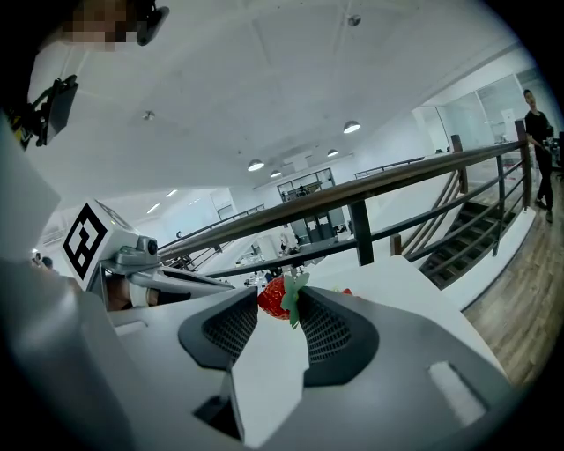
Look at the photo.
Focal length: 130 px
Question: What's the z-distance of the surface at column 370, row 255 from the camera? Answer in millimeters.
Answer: The depth is 472 millimeters.

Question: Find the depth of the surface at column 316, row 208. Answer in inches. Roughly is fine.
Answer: Its depth is about 18 inches.

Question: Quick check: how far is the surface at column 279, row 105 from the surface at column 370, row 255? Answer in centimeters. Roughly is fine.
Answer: Close to 413 centimeters.

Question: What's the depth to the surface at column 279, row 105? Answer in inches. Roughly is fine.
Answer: I'd estimate 114 inches.

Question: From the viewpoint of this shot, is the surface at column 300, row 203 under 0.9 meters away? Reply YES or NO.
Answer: YES.

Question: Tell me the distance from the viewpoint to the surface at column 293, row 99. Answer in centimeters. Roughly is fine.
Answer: It's 278 centimeters away.

